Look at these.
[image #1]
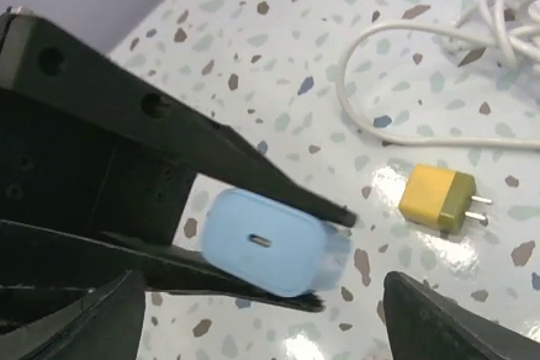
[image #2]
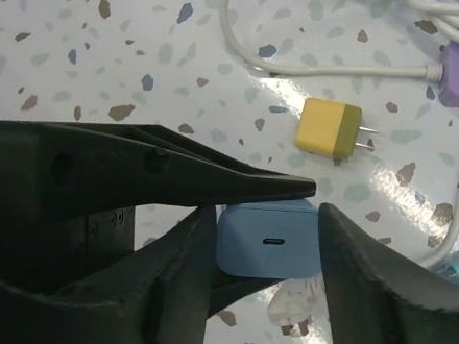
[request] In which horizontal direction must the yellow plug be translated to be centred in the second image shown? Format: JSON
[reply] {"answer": "left"}
